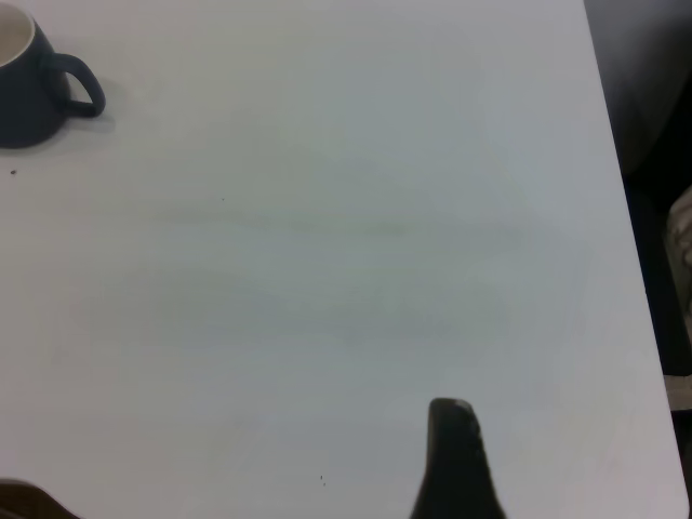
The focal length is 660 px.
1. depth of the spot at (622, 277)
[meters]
0.538
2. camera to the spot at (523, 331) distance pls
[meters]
0.508
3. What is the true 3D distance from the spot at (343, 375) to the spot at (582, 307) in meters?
0.199
